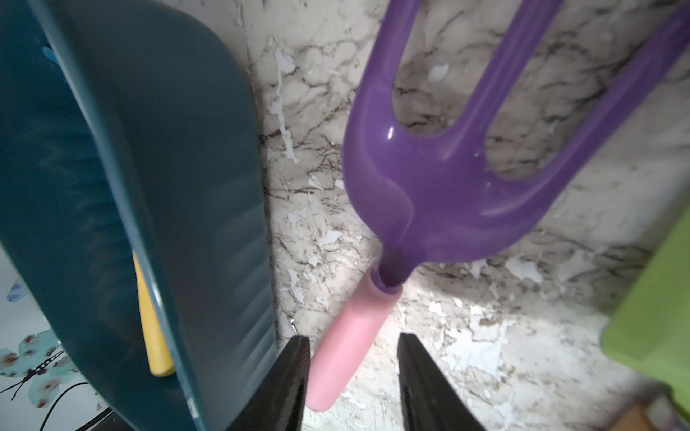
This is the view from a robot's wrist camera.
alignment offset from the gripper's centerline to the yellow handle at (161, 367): 15 centimeters to the left; 9 centimeters down
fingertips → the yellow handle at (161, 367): 18 centimeters
